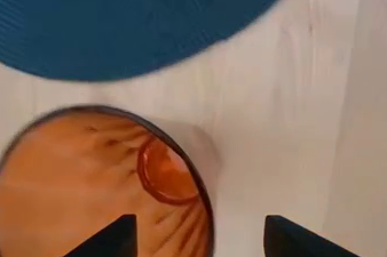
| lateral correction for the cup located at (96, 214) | Left. |
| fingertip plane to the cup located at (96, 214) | 18.2 cm. |
